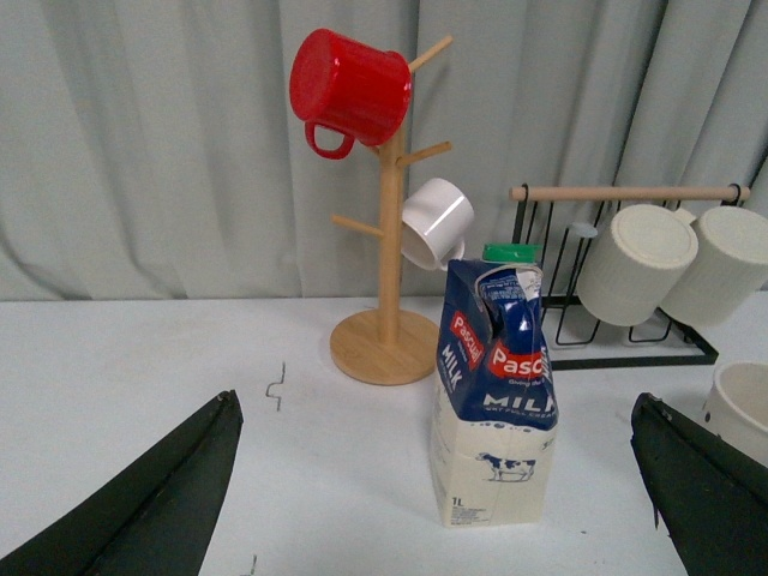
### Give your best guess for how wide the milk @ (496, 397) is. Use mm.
roughly 79 millimetres

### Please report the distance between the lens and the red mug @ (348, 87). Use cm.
roughly 33 centimetres

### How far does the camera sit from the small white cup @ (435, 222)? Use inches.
roughly 18 inches

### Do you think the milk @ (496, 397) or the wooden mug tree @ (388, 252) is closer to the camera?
the milk

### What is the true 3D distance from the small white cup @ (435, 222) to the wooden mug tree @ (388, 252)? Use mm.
roughly 52 millimetres

